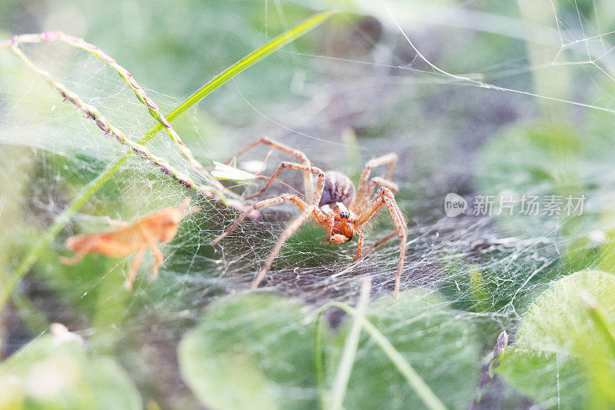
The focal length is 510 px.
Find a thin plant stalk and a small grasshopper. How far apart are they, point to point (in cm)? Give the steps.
Thin plant stalk: at (128, 82), depth ≈ 7.8 cm
Small grasshopper: at (132, 238), depth ≈ 7.5 cm
Gap in the image plane ≈ 2.3 cm
Depth gap = 7.8 - 7.5 = 0.3 cm
Total distance = sqrt(gap in the image plane^2 + depth gap^2) = sqrt(2.3^2 + 0.3^2) = 2.3 cm
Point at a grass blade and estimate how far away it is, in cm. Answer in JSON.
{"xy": [245, 65], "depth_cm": 8.3}
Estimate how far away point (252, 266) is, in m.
0.094
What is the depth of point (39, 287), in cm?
9.8
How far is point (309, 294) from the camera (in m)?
0.092
